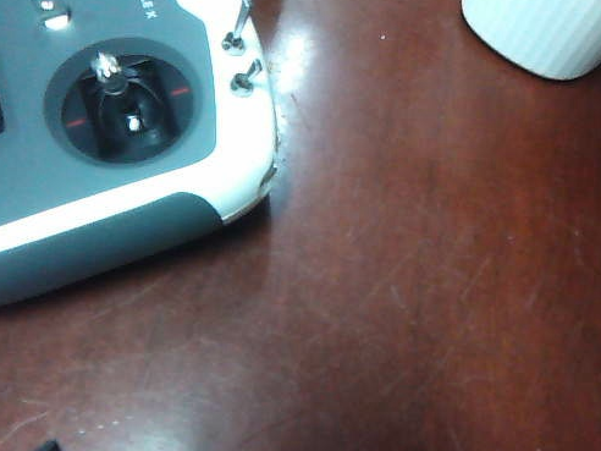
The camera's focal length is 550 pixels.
For the ribbed white holder at pixel 571,6 versus the remote at pixel 89,113, closer to the camera is the remote.
The camera sees the surface at 100,32 at a depth of 214 mm.
In camera coordinates, the surface at 469,231 has a depth of 255 mm.
The camera depth at the surface at 108,159 is 196 mm.
The surface at 549,396 lies at roughly 223 mm from the camera.
The remote at pixel 89,113 lies at a distance from the ribbed white holder at pixel 571,6 of about 217 mm.
